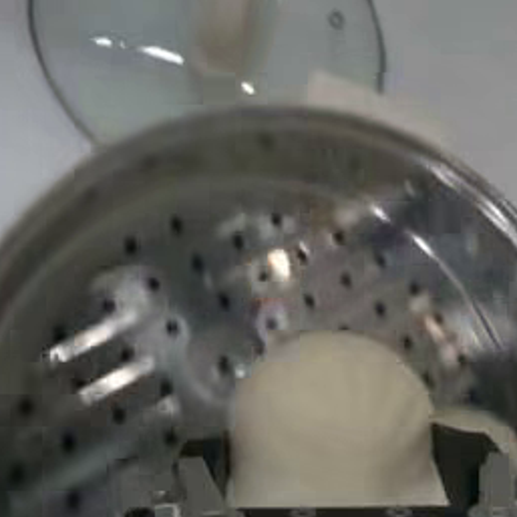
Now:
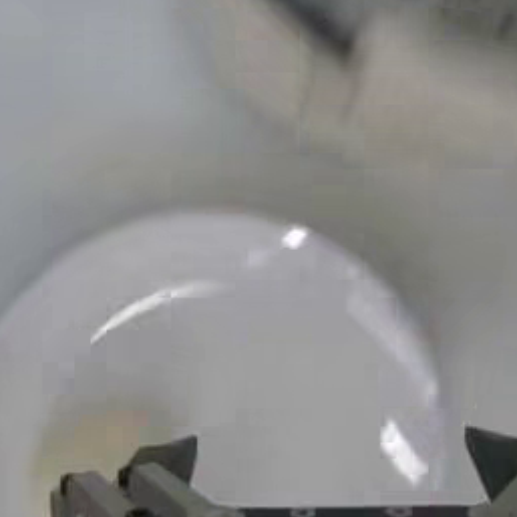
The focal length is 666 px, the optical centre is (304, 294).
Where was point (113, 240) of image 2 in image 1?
out of view
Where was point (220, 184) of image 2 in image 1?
out of view
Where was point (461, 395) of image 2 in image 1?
out of view
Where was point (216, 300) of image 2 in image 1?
out of view
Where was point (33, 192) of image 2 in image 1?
out of view
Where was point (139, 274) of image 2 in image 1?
out of view
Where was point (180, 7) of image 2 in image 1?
out of view
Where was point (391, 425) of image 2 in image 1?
out of view
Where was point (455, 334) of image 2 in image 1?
out of view
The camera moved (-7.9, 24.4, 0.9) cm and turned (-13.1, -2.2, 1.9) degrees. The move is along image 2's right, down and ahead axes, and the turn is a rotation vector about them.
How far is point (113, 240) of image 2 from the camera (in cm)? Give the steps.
In image 1: out of view, so can't triangulate
Estimated depth ≈ 39.6 cm
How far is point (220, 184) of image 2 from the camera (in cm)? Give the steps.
In image 1: out of view, so can't triangulate
Estimated depth ≈ 43.9 cm
